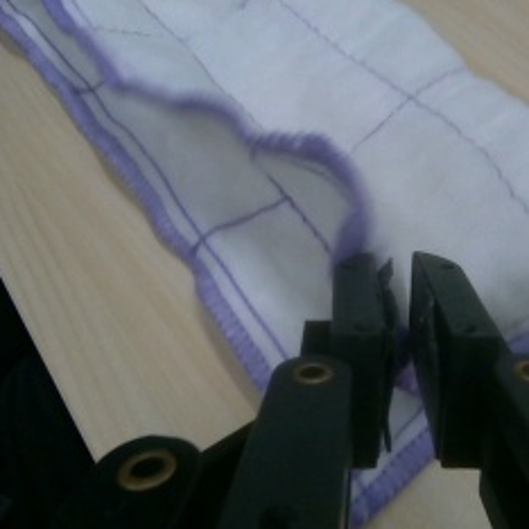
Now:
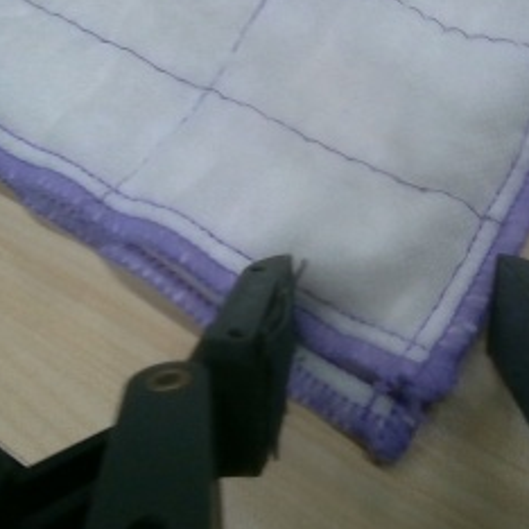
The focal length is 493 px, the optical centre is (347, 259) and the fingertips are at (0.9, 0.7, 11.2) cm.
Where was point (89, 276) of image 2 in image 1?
[175, 301]
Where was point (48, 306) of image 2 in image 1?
[137, 310]
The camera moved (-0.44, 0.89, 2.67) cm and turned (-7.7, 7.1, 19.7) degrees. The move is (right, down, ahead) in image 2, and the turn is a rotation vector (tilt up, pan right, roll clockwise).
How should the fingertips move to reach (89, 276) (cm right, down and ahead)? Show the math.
Match in image 1: (175, 301)
Lens distortion: small
Corrected for the turn = (175, 301) rotated by (7.7, -7.1, -19.7) degrees = (121, 305)
Parallax in x = 121 - 89 = 32 px
Pixels from centre = 121 - 347 = -226 px
Depth = (focal length × move right - pixels from centre × move ahead) / parallax = (493 × (-0.44) - (-226) × 2.67) / 32 = (-216.92 - (-603.42)) / 32 = 386.5 / 32 = 12.1 cm
Right of the camera = (x - centre x) × depth / focal length = (89 - 347) × 12.1 / 493 = -6.3 cm
Down from the camera = (y - centre y) × depth / focal length = (276 - 259) × 12.1 / 493 = 0.4 cm
From the fingertips = (right, down, depth) - fingertips = (-6.3, 0.4, 12.1) - (0.9, 0.7, 11.2) = (-7.2, -0.3, 0.9) cm
Between the fingers? no
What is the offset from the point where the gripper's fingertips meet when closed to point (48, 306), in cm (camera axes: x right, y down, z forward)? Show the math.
Match in image 1: (137, 310)
Lens distortion: small
Corrected for the turn = (137, 310) rotated by (7.7, -7.1, -19.7) degrees = (86, 327)
Parallax in x = 86 - 48 = 38 px
Pixels from centre = 86 - 347 = -261 px
Depth = (focal length × move right - pixels from centre × move ahead) / parallax = (493 × (-0.44) - (-261) × 2.67) / 38 = (-216.92 - (-696.87)) / 38 = 479.95 / 38 = 12.6 cm
Right of the camera = (x - centre x) × depth / focal length = (48 - 347) × 12.6 / 493 = -7.6 cm
Down from the camera = (y - centre y) × depth / focal length = (306 - 259) × 12.6 / 493 = 1.2 cm
From the fingertips = (right, down, depth) - fingertips = (-7.6, 1.2, 12.6) - (0.9, 0.7, 11.2) = (-8.5, 0.5, 1.4) cm
Between the fingers? no
